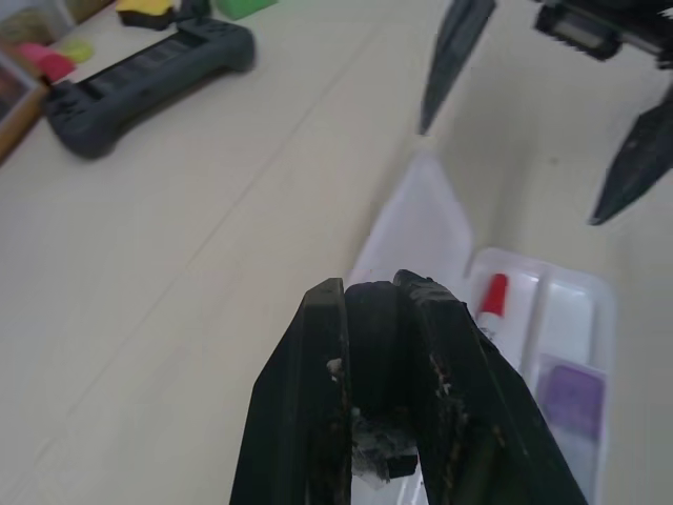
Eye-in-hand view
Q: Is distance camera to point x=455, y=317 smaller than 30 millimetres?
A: no
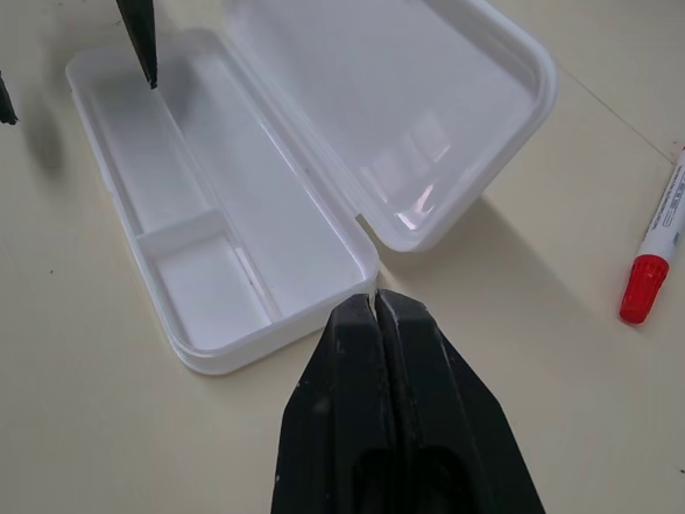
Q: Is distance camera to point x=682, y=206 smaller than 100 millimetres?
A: no
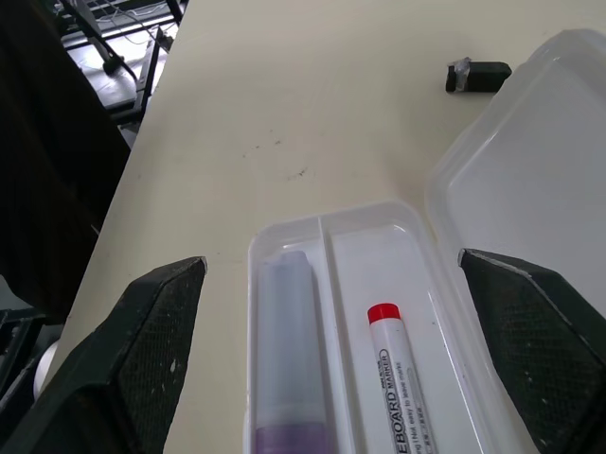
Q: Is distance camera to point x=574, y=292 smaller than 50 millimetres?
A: no
